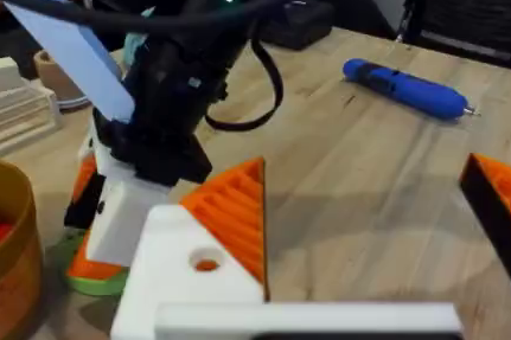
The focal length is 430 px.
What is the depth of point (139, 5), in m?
0.25
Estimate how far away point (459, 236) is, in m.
0.43
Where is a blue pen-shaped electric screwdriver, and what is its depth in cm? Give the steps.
Position in the image: (425, 95)
Edge pixels: (344, 69), (474, 113)
Size in the image = sqrt((474 - 344)^2 + (113 - 69)^2) = 137 px
Actual size ≈ 21.3 cm
Distance from the camera = focal length * actual size / size in the image = 430 * 21.3 / 137 = 66.9 cm
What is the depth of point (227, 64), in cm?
26.7
